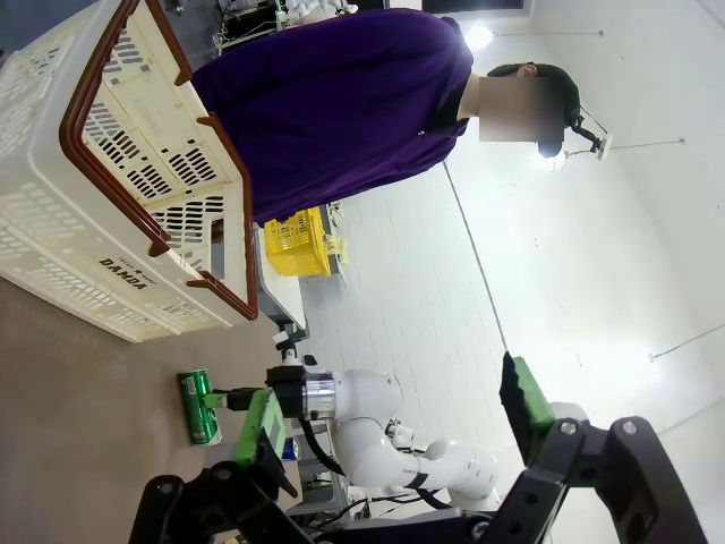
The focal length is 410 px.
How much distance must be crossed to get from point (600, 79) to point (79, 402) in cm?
623.2

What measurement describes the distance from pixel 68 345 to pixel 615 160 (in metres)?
5.846

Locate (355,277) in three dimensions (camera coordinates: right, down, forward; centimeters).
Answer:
(-11.6, -2.5, 489.5)

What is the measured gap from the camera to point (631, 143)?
437.1 cm

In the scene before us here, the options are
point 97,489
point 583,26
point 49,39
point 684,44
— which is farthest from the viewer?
point 583,26

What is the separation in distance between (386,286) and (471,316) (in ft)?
3.422

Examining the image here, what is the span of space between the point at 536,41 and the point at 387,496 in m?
6.510

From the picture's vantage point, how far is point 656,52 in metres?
3.471

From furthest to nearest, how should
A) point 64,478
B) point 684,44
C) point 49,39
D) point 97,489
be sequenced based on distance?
point 684,44, point 97,489, point 64,478, point 49,39

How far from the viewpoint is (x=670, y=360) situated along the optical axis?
371.7cm

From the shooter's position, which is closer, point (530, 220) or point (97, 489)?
point (97, 489)

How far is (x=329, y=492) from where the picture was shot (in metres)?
2.769

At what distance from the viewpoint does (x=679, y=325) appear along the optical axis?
379.5cm

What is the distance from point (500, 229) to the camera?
15.403 feet

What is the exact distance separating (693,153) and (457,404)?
3962mm

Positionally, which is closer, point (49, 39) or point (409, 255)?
point (49, 39)

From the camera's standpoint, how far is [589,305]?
13.717 ft

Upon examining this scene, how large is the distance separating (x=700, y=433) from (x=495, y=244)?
3441 millimetres

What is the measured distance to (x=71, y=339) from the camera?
15.91 inches

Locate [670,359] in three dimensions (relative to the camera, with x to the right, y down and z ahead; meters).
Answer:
(3.483, 0.919, 3.721)

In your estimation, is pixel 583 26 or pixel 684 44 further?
pixel 583 26

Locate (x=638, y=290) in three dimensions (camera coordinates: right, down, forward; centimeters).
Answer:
(319.2, 13.4, 406.9)

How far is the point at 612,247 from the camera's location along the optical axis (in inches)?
169.36
